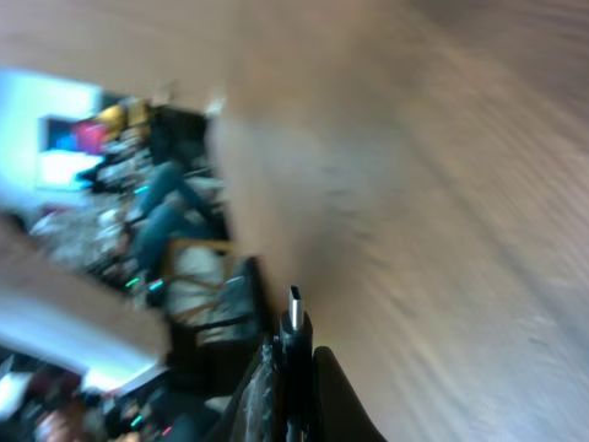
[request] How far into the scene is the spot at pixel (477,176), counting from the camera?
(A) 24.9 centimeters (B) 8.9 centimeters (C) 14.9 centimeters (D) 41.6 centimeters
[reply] A
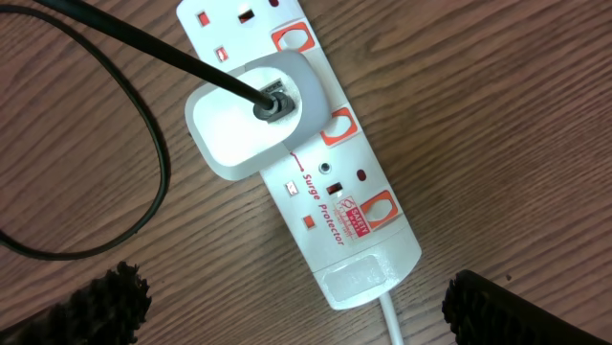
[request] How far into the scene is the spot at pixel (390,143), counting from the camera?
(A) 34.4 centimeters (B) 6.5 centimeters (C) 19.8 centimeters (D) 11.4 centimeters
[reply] C
